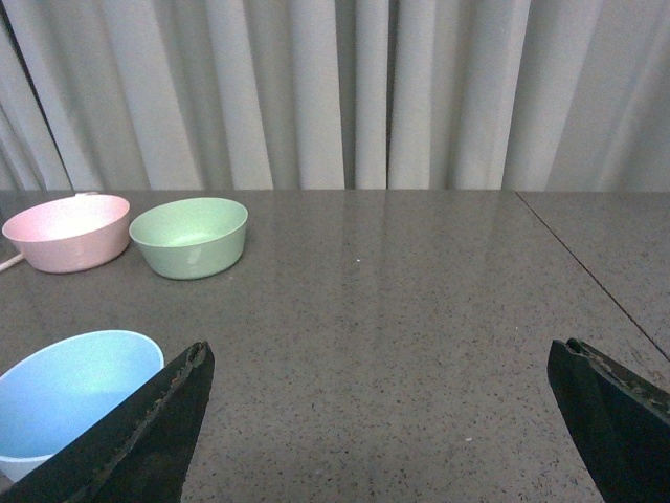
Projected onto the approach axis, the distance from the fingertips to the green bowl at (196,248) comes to twenty-six centimetres.
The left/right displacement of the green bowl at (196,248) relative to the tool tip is fourteen centimetres left.
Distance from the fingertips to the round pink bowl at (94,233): forty centimetres.
